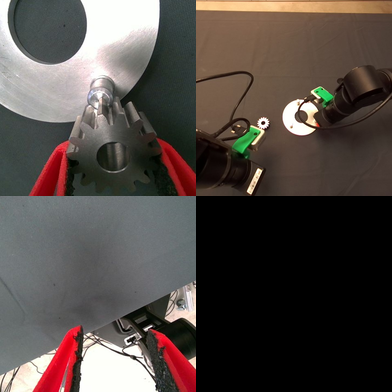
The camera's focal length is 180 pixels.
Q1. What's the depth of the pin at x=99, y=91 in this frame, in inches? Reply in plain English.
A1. The pin at x=99, y=91 lies at roughly 3.8 inches from the camera.

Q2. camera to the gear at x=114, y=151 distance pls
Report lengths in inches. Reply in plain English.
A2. The gear at x=114, y=151 has a depth from the camera of 3.4 inches.

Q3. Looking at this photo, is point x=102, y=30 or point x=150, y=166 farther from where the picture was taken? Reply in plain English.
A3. Of point x=102, y=30 and point x=150, y=166, the camera is farther from point x=102, y=30.

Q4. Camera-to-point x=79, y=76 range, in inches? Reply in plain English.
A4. Point x=79, y=76 is at a depth of 4.7 inches.

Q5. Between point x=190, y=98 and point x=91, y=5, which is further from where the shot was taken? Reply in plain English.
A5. Looking at point x=91, y=5 and point x=190, y=98, the one further back is point x=190, y=98.

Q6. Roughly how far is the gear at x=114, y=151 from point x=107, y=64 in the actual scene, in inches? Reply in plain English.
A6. distance from the gear at x=114, y=151 to point x=107, y=64 is roughly 2.2 inches

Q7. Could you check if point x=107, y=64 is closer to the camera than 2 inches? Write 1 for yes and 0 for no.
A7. 0

